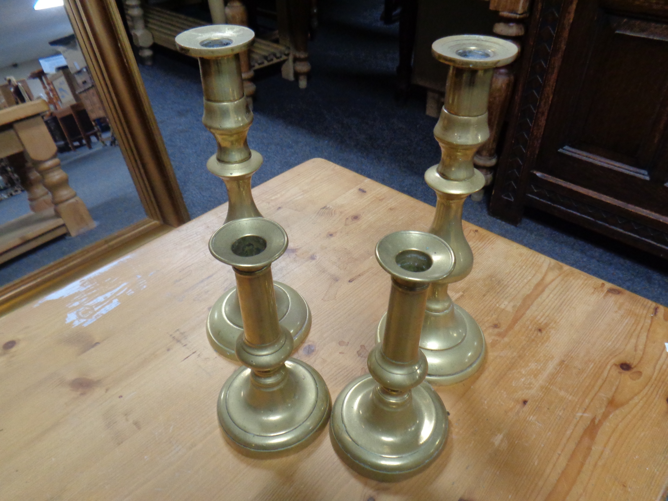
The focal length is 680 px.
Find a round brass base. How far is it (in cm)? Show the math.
Position in the image: (388, 430)
Edge pixels: (330, 423), (447, 435)
Span in the image = sqrt((447 - 330)^2 + (435 - 423)^2) = 118 px
Actual span ≈ 10.0 cm
Distance = focal length * actual span / span in the image = 680 * 10.0 / 118 = 57.6 cm
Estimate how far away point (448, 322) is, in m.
0.66
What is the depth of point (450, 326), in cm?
66.1
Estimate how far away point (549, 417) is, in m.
0.62
